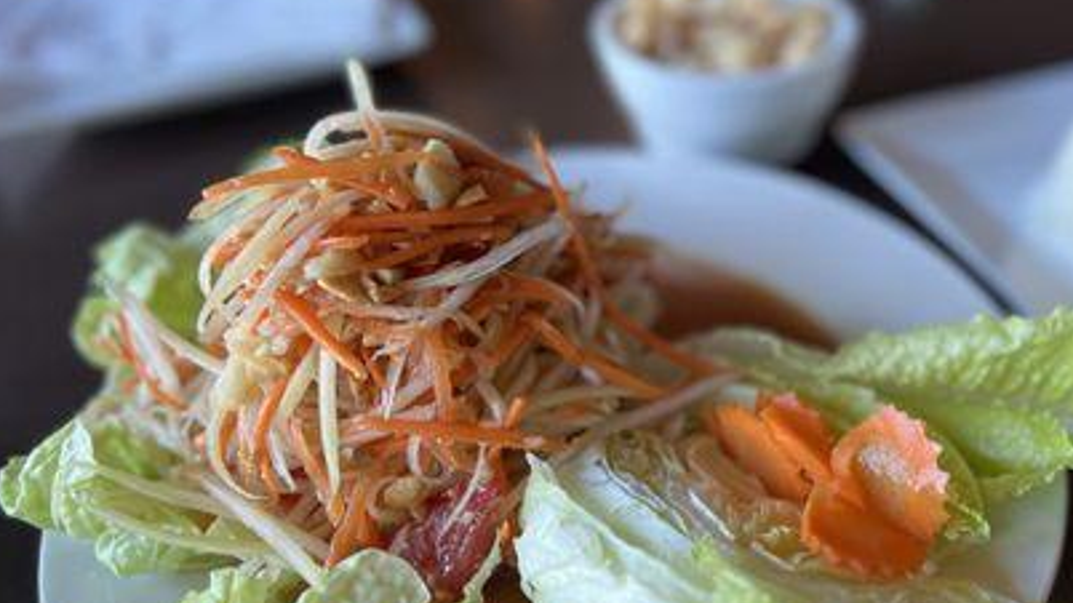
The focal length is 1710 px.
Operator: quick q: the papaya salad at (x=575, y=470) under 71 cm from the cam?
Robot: yep
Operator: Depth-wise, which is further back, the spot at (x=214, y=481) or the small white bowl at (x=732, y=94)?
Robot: the small white bowl at (x=732, y=94)
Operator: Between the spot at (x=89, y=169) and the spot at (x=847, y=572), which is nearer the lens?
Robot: the spot at (x=847, y=572)
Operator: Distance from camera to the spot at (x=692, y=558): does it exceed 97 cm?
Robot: nope
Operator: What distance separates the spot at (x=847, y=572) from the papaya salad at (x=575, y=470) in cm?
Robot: approximately 7 cm
